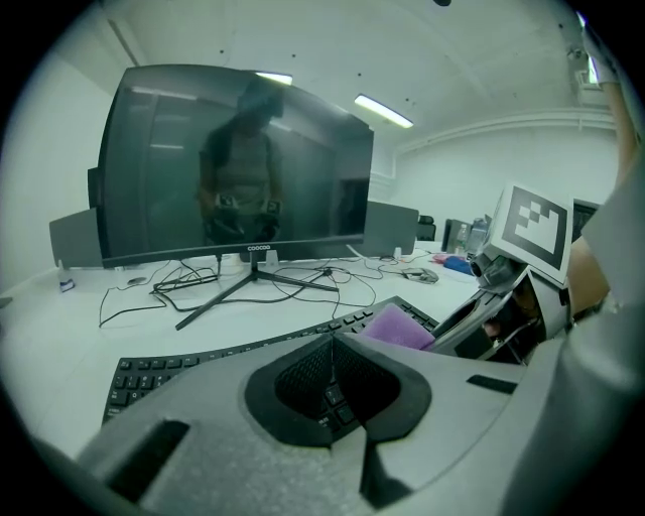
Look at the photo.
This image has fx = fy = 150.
depth to the point at (x=426, y=316):
22.0 cm
farther from lens, the point at (x=441, y=296) or the monitor at (x=237, y=166):
The point at (x=441, y=296)
the point at (x=213, y=235) observed depth:
22.7 cm
depth at the point at (x=405, y=161):
310.8 cm
the point at (x=408, y=202) observed depth:
327.6 cm
the point at (x=242, y=244) distance from lens:
26.3 cm
